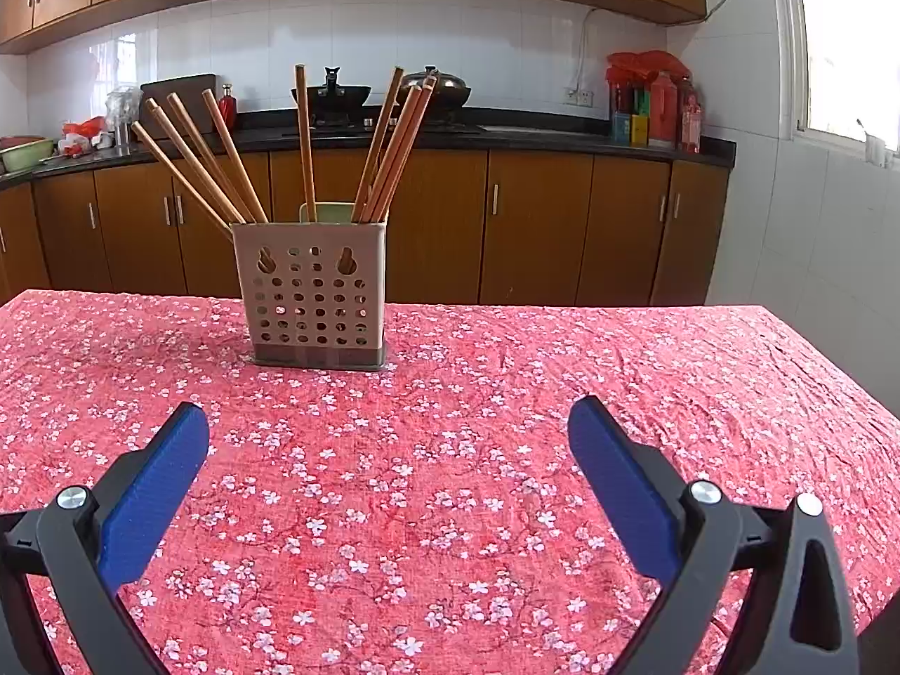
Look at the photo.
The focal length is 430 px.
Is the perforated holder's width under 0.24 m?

yep

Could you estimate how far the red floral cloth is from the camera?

Maybe 0.219 m.

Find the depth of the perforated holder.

The depth is 0.365 m.

